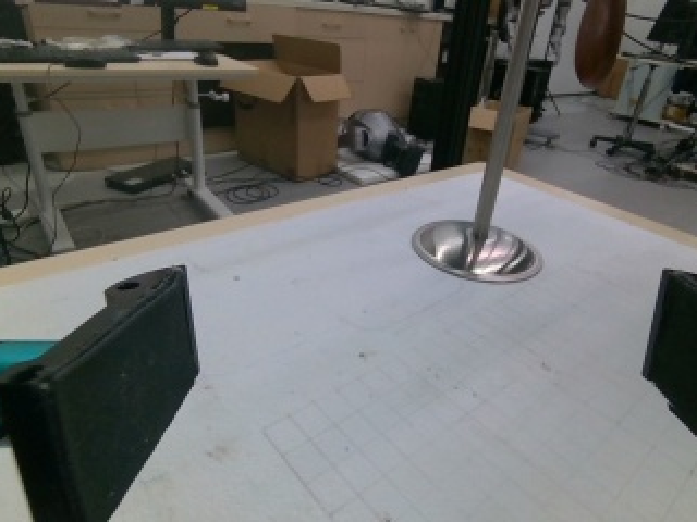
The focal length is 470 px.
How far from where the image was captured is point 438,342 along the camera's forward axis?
1.276 ft

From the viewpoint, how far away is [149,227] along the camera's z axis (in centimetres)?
195.3

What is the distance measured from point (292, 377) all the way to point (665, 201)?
3.07 meters

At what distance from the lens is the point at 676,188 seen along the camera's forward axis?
2.93m

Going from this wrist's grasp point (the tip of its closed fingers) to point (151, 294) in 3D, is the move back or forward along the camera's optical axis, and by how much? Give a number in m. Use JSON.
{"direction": "back", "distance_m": 0.037}

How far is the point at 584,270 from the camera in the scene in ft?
1.70

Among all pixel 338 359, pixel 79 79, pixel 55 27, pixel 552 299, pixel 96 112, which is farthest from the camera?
pixel 55 27

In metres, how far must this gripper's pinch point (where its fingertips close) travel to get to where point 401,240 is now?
0.44

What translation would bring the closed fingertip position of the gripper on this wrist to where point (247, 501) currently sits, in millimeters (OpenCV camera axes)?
(-70, 124, 147)

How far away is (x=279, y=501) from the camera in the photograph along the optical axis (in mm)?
262

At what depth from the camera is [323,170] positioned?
101.87 inches

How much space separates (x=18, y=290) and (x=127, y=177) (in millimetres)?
2064

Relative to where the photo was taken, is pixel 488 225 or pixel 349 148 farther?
pixel 349 148

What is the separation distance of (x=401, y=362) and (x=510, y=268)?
0.20 m

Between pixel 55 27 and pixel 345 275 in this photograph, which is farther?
pixel 55 27

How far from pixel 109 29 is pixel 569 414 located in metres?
2.53

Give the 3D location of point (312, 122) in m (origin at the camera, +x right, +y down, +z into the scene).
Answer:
(-0.177, -0.701, 2.410)

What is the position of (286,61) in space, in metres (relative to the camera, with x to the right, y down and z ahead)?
(-0.337, -1.098, 2.620)

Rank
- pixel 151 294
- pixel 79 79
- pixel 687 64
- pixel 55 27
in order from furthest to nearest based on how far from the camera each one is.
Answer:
pixel 687 64 → pixel 55 27 → pixel 79 79 → pixel 151 294

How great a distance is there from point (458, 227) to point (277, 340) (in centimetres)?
29.6

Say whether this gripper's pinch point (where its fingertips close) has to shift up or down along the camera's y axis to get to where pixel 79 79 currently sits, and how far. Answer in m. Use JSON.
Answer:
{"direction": "up", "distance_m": 0.525}

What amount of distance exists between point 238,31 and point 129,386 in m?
2.85

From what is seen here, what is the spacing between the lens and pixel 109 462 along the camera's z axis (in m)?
0.06

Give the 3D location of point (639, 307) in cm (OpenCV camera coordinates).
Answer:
(29.1, 4.7, 45.5)

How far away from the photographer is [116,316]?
0.07 metres

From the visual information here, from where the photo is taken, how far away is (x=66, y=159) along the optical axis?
2.41 m
